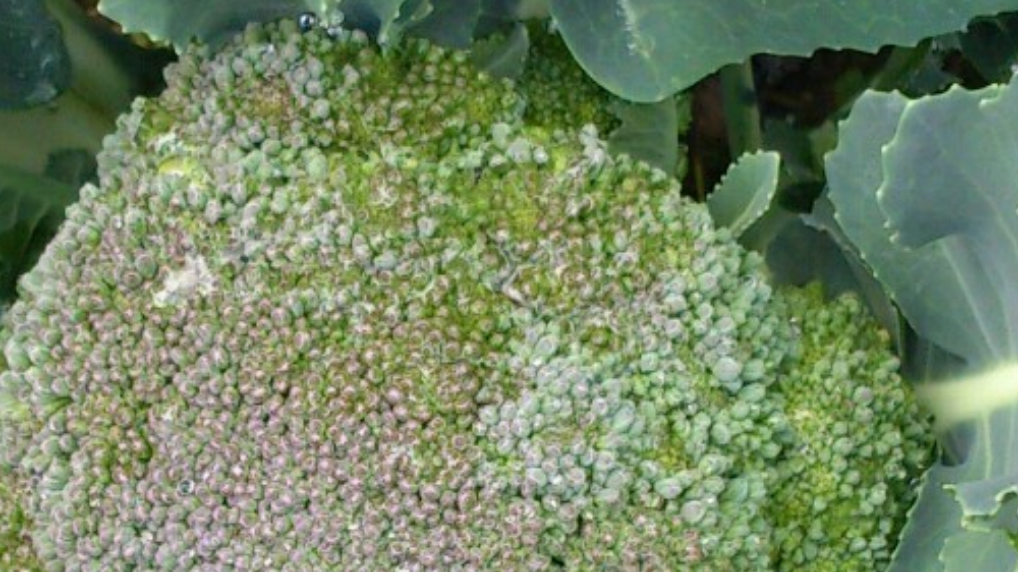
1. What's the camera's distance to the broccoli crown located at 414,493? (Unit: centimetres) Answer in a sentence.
The range from the camera to the broccoli crown located at 414,493 is 37 centimetres.
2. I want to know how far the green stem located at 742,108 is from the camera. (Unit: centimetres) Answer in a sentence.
The green stem located at 742,108 has a depth from the camera of 45 centimetres.
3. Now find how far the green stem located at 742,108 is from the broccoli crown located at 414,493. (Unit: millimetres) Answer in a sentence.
In the real scene, the broccoli crown located at 414,493 and the green stem located at 742,108 are separated by 132 millimetres, point to point.
